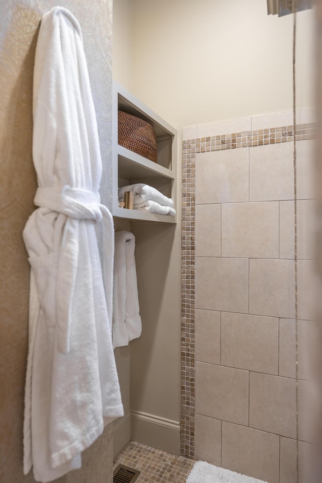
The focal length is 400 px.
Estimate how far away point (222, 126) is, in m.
2.068
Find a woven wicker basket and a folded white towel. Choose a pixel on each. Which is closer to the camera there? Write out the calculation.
Woven wicker basket: at (137, 136), depth: about 184.1 cm
Folded white towel: at (125, 291), depth: about 204.6 cm
Compare the depths: 184.1 < 204.6
Answer: woven wicker basket
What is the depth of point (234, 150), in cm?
204.2
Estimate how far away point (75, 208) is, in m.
1.106
